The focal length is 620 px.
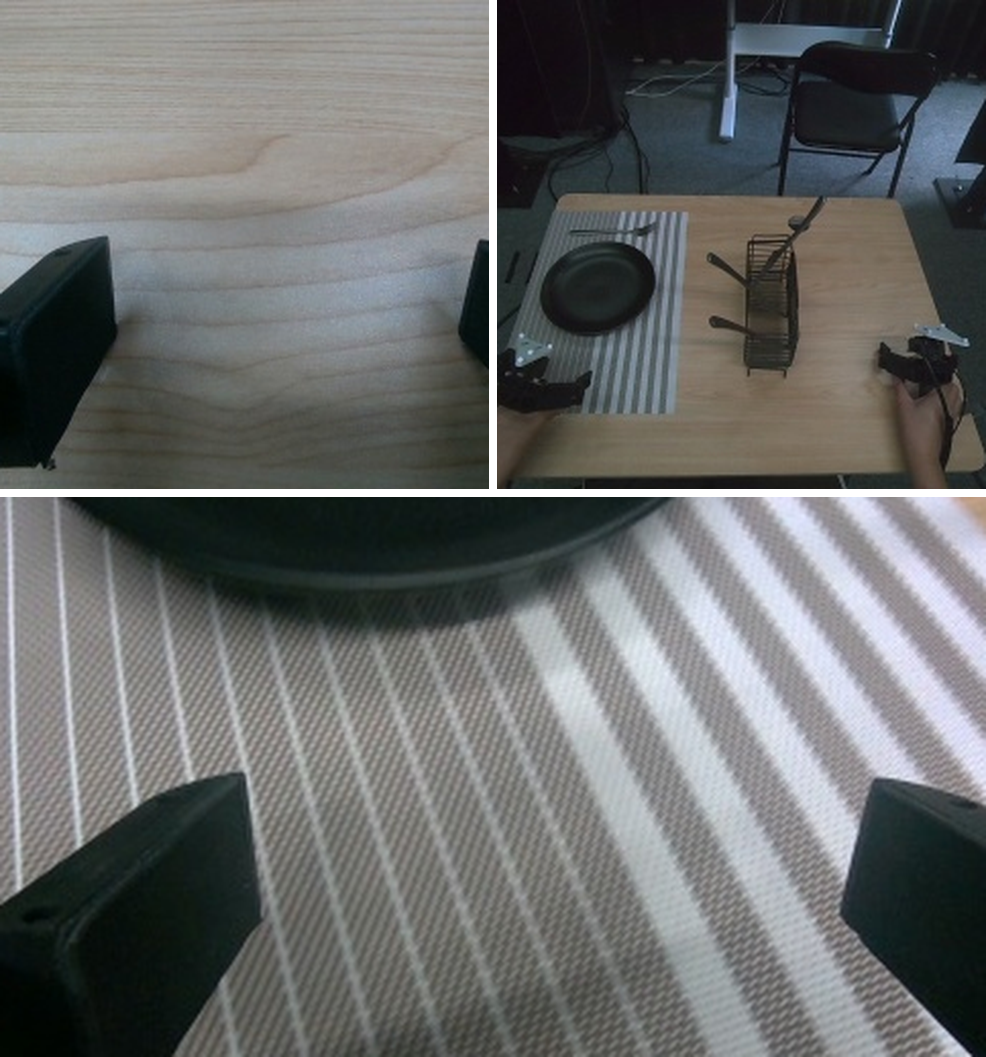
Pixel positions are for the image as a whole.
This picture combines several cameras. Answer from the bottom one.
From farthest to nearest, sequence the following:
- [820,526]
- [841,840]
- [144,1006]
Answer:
[820,526] → [841,840] → [144,1006]

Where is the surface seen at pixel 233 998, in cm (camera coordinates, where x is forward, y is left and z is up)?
(12.5, 5.2, -4.5)

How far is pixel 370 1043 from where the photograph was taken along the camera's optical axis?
0.122 meters

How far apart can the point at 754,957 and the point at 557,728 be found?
0.224 feet

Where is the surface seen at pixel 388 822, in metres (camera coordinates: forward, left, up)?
(0.142, 0.024, -0.011)

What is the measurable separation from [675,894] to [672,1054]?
0.033 meters

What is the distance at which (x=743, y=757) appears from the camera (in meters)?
0.153

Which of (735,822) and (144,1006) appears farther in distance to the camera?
(735,822)

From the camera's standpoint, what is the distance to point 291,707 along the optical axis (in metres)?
0.154

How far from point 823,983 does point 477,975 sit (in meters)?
0.073

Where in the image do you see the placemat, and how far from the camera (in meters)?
(488,865), 0.138 meters

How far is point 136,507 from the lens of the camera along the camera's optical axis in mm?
154

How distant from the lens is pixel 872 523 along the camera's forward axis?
19.0 centimetres

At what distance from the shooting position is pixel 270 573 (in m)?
0.138

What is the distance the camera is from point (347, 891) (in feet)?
0.442

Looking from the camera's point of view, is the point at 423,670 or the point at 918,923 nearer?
the point at 918,923

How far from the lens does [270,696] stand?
0.156m

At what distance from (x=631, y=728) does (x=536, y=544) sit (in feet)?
0.163

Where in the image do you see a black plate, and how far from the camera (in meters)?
(373,533), 0.168 meters
